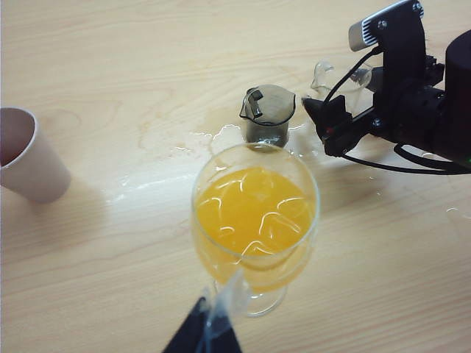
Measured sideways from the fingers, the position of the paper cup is 19 centimetres to the left.
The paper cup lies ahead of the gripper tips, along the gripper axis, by 22 centimetres.
